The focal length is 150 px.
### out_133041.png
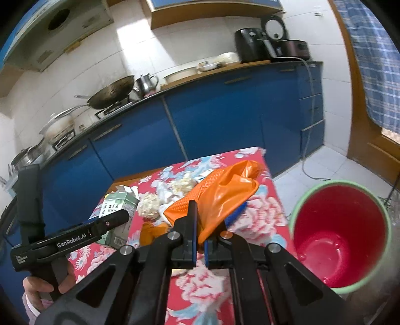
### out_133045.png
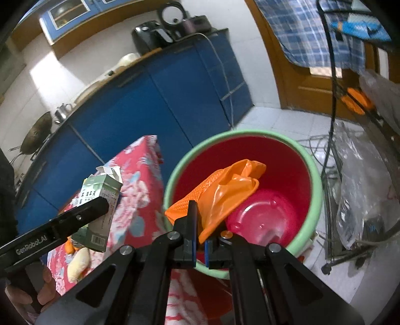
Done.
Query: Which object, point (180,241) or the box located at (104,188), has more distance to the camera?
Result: The box located at (104,188).
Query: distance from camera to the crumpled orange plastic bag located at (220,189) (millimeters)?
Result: About 96 mm.
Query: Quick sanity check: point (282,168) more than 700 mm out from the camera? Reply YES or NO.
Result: NO.
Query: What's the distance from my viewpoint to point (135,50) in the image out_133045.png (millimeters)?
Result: About 947 mm.
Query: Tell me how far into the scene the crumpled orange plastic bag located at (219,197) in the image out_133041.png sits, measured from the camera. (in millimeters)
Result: About 92 mm.
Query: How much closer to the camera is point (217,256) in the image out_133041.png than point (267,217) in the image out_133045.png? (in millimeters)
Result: 305 mm.
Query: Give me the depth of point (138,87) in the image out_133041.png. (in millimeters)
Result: About 896 mm.
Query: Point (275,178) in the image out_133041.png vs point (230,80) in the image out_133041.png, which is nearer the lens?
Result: Point (230,80) in the image out_133041.png.
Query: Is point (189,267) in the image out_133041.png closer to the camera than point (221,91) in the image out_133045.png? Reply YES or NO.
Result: YES.
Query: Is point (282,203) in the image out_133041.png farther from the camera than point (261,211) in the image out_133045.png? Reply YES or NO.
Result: YES.
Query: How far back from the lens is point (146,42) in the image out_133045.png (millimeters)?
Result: About 733 mm.
